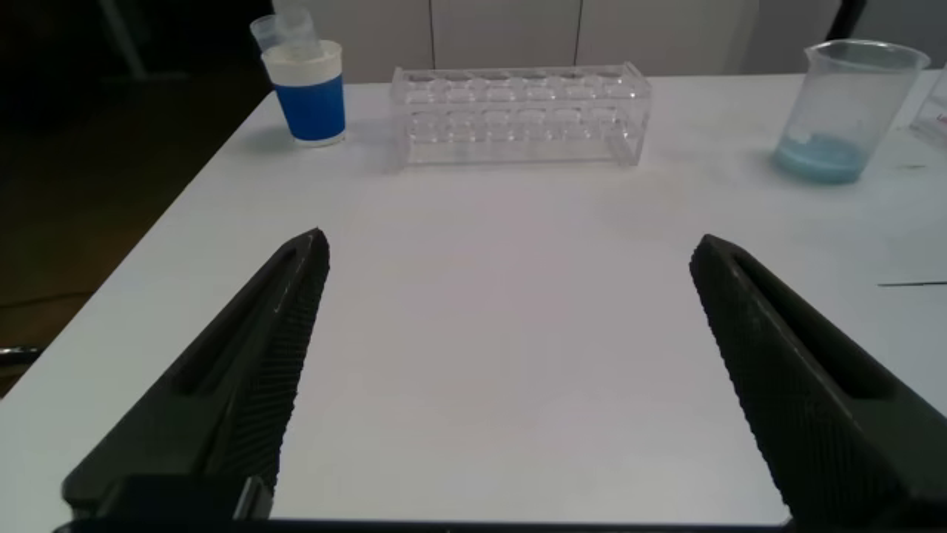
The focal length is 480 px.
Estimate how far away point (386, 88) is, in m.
0.631
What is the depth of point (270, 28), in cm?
43.6
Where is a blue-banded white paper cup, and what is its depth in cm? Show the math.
Pixel: (307, 80)
Opposite edges: (302, 60), (312, 146)
Size in the image = sqrt((312 - 302)^2 + (146 - 60)^2) = 87 px
Real size ≈ 8.7 cm
Depth = focal length * real size / size in the image = 480 * 8.7 / 87 = 48.0 cm
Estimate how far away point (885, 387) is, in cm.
7.4
